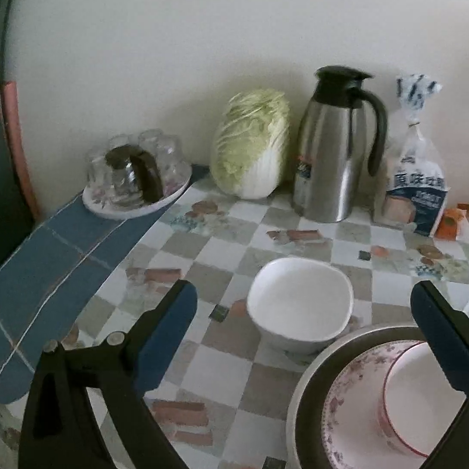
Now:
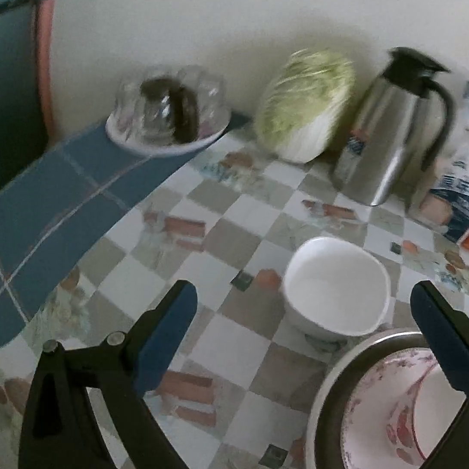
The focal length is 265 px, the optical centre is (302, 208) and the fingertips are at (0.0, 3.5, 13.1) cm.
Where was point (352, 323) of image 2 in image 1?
[320, 330]
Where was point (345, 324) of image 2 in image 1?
[314, 332]
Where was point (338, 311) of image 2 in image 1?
[305, 322]
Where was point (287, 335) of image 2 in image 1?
[267, 354]
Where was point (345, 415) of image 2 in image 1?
[323, 415]
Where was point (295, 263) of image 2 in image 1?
[256, 287]
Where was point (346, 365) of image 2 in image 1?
[318, 368]
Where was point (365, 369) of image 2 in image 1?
[339, 369]
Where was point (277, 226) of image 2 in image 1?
[245, 260]
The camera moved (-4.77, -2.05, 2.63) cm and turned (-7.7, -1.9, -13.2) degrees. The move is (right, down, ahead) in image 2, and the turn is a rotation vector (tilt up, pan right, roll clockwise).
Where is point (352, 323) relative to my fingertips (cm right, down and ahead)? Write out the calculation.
In image 1: (320, 330)
Lens distortion: too large to triangulate
Depth by eye ≈ 25.4 cm
Right of the camera ≈ 5.3 cm
Down from the camera ≈ 11.9 cm
Offset = (right, down, depth) - fingertips = (5.3, 11.9, 25.4) - (0.0, 3.5, 13.1) = (5.3, 8.4, 12.3) cm
Between the fingers? no
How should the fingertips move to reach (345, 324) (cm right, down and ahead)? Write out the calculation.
In image 1: (314, 332)
Lens distortion: too large to triangulate
Depth by eye ≈ 25.9 cm
Right of the camera ≈ 4.6 cm
Down from the camera ≈ 12.3 cm
Offset = (right, down, depth) - fingertips = (4.6, 12.3, 25.9) - (0.0, 3.5, 13.1) = (4.6, 8.8, 12.8) cm
Between the fingers? no
